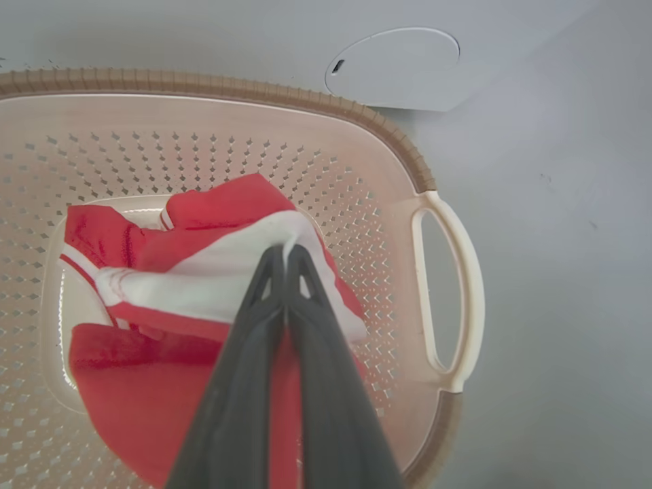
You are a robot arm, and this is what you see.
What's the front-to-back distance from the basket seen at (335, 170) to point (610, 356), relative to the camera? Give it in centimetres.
Around 19.2 cm
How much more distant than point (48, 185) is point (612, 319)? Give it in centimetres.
Around 24.5 cm
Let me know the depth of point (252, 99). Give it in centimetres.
Around 19.8 cm
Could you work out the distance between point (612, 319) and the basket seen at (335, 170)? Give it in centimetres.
Around 44.8 cm
